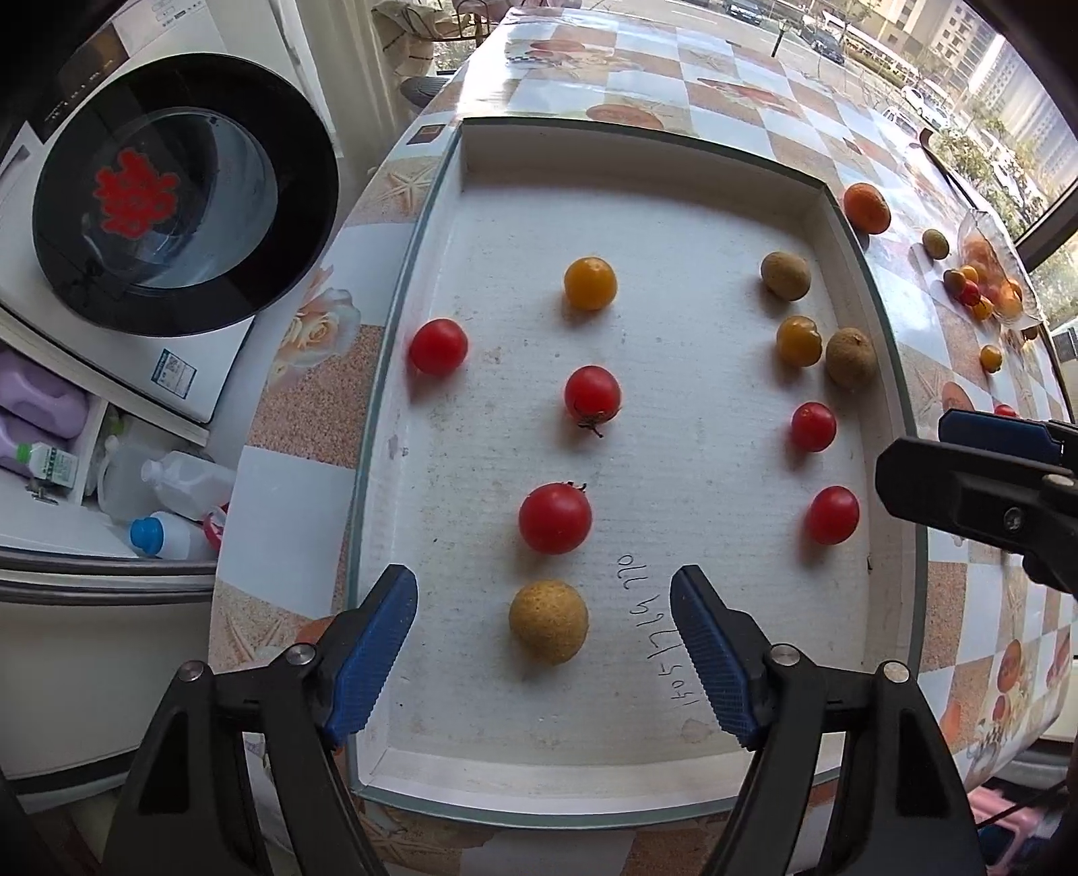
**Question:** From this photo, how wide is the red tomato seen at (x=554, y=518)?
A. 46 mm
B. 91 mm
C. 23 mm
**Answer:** C.

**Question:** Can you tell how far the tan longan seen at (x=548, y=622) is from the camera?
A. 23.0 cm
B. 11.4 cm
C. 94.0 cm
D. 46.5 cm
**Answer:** B.

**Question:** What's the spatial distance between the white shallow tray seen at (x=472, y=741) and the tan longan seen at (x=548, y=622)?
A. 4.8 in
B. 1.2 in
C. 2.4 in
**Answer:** C.

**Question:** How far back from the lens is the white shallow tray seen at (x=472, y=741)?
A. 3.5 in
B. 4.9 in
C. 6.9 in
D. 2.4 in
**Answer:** B.

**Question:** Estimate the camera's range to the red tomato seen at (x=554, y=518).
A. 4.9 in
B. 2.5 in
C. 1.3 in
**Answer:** A.

